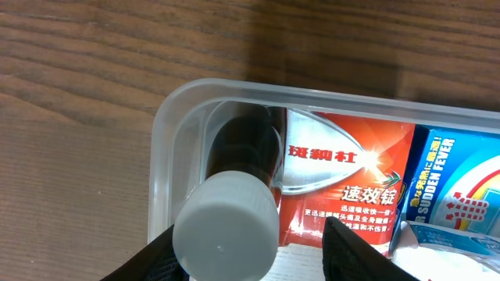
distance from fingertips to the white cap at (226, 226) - 3.1 centimeters
